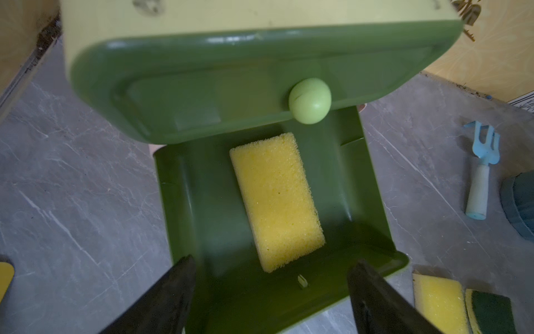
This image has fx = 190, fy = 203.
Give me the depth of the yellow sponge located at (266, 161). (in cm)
About 18.5 cm from the camera.
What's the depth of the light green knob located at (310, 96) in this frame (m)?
Looks like 0.097 m.
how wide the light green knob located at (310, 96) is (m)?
Just about 0.023 m.
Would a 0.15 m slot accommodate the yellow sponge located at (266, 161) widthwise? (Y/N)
Y
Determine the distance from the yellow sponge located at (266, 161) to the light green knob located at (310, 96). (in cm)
roughly 9.7 cm
